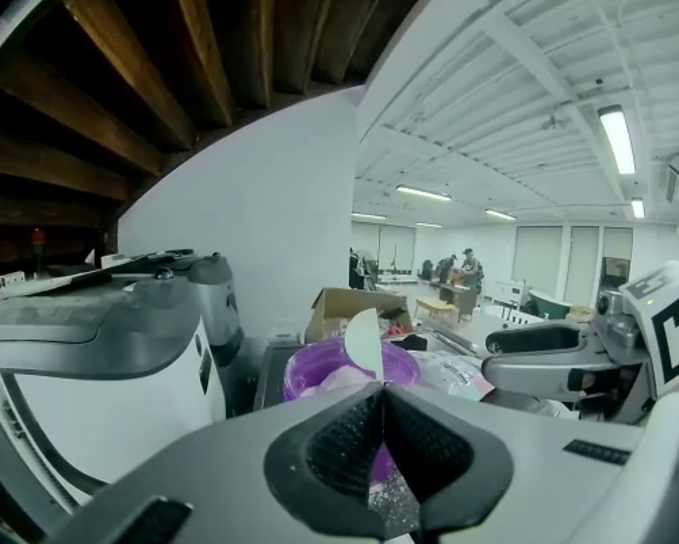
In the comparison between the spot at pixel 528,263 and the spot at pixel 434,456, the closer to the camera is the spot at pixel 434,456.
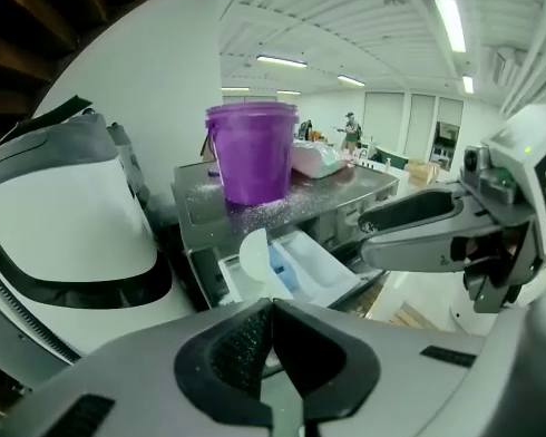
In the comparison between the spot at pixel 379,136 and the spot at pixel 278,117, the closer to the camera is the spot at pixel 278,117.
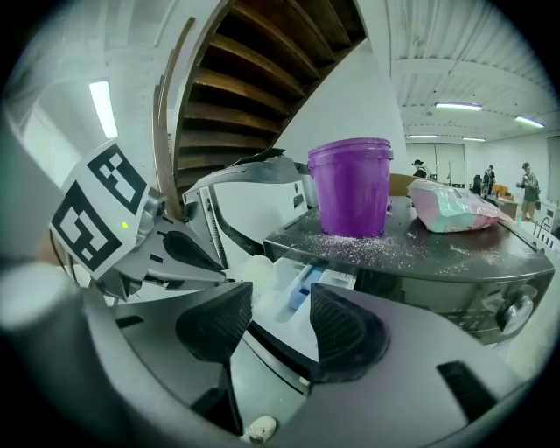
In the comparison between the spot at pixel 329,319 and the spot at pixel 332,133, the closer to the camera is the spot at pixel 329,319.
